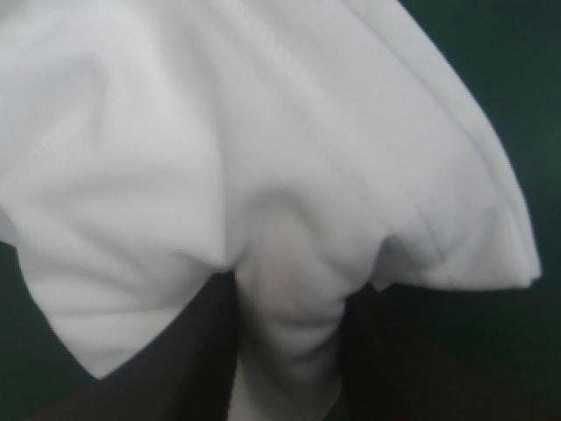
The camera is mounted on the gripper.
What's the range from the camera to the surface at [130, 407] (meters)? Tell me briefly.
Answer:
Looks like 0.062 m.
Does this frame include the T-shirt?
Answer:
Yes
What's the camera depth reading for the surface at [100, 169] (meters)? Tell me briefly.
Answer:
0.119 m, roughly.
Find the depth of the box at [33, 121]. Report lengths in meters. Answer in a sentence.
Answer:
I don't see any box in this image.
